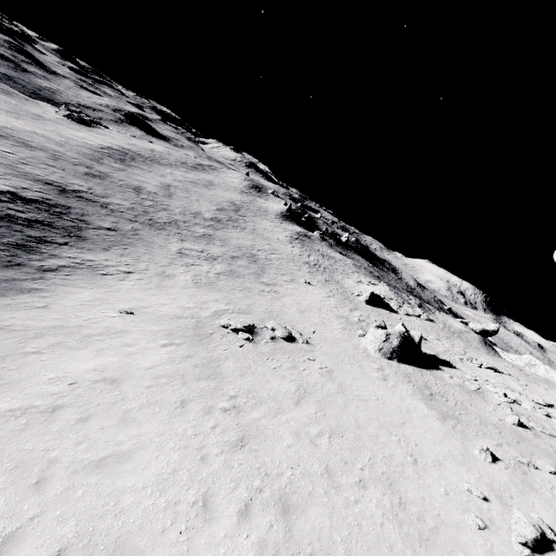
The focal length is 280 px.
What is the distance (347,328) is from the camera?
2816cm

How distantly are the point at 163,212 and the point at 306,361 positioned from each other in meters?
41.1

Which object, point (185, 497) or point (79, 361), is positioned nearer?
point (185, 497)

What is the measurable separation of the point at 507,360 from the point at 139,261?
167 feet

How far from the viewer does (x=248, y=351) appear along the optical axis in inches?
687

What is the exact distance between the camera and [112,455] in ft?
27.5

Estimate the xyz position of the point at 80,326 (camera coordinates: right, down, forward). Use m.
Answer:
(-10.59, 2.58, 14.90)

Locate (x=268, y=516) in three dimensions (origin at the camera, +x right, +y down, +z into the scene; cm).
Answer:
(-25, 654, 763)

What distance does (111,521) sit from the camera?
672cm

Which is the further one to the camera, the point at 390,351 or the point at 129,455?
the point at 390,351

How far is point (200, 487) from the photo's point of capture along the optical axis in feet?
26.3

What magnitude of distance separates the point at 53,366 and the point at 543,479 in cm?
2092

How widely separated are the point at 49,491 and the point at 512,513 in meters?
14.3

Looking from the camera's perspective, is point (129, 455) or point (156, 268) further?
point (156, 268)

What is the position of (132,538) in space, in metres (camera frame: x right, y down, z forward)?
(-3.39, 6.07, 6.48)

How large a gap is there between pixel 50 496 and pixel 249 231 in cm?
5793

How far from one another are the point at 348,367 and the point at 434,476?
27.8 feet

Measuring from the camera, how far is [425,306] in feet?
189

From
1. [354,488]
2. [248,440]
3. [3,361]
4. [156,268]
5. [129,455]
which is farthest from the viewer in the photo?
[156,268]

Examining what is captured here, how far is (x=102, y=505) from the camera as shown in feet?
23.0

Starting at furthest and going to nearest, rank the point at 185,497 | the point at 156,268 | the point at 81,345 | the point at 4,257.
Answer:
1. the point at 156,268
2. the point at 4,257
3. the point at 81,345
4. the point at 185,497

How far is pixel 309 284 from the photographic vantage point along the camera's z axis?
4562cm

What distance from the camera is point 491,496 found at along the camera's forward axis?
10.1m
